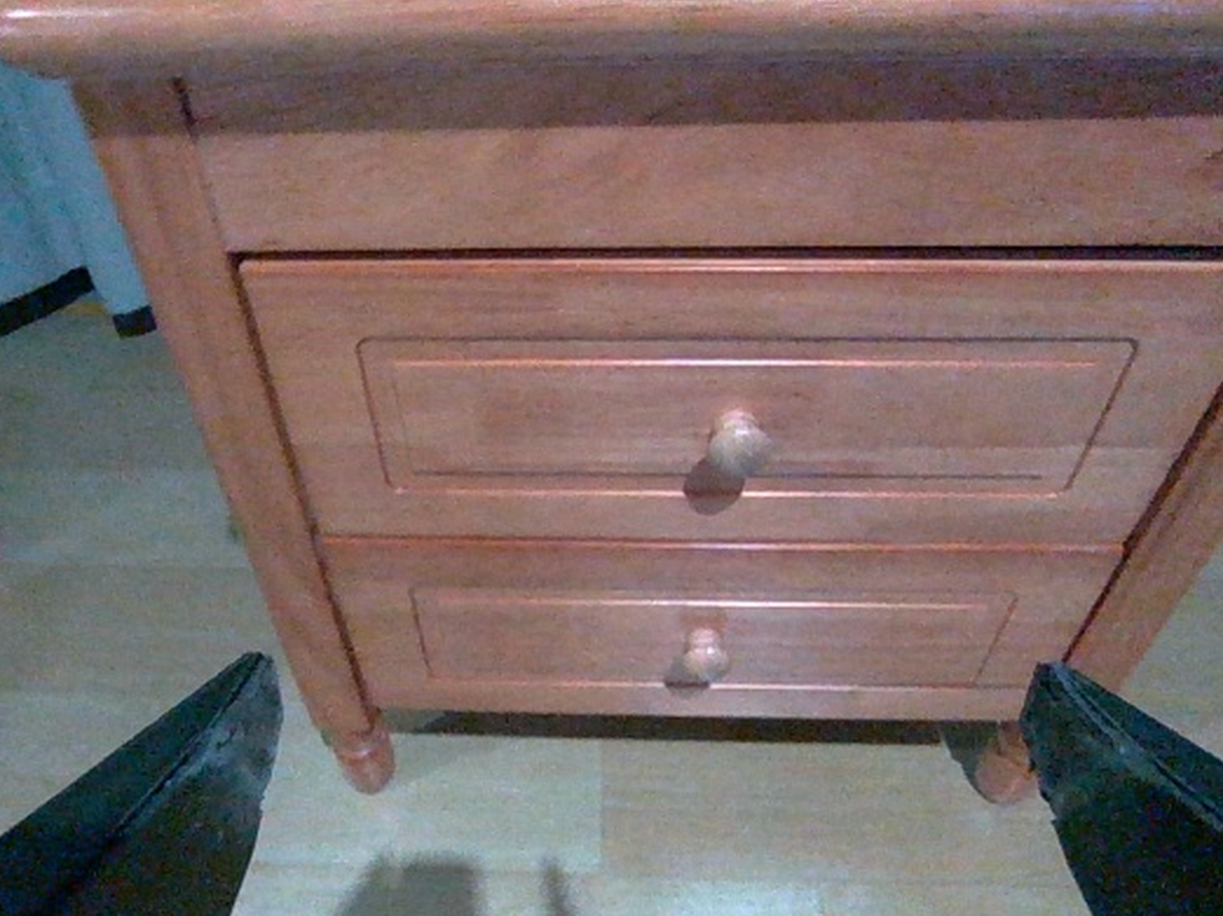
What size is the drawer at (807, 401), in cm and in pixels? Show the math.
Physical size ≈ 35.9 cm
Endpoints: (279, 401), (1207, 401)
Size in pixels = 1207 − 279 = 928 px
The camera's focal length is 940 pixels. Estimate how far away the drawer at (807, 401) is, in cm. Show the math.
Depth = focal length × physical size ÷ size in pixels = 940 × 35.9 ÷ 928 = 36.4 cm
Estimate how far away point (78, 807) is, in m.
0.075
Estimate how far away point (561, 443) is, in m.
0.383
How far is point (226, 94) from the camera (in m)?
0.284
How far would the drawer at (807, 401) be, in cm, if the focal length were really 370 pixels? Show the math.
Depth = focal length × physical size ÷ size in pixels = 370 × 35.9 ÷ 928 = 14.3 cm
